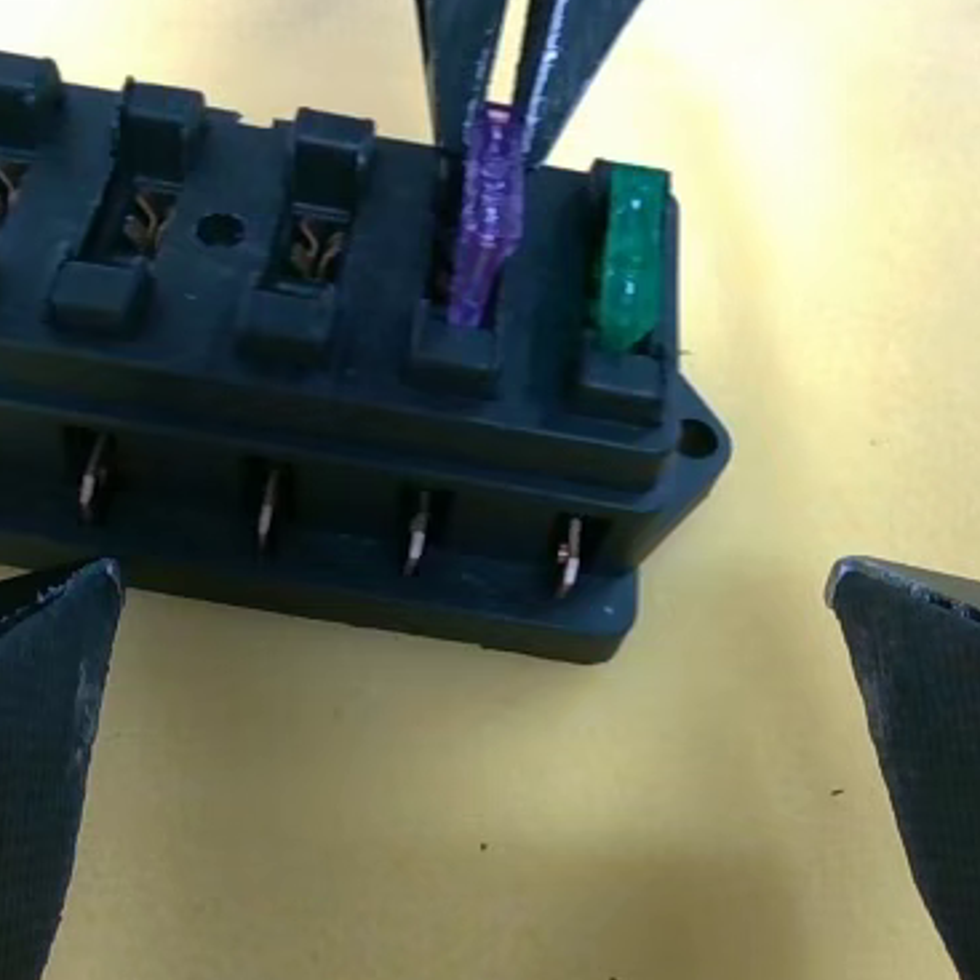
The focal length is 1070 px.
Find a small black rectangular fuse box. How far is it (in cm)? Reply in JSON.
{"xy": [30, 319], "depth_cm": 9.6}
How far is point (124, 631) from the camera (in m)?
0.112
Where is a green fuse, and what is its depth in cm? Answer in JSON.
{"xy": [628, 297], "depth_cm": 9.5}
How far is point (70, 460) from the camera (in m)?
0.106
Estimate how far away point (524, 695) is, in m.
0.112
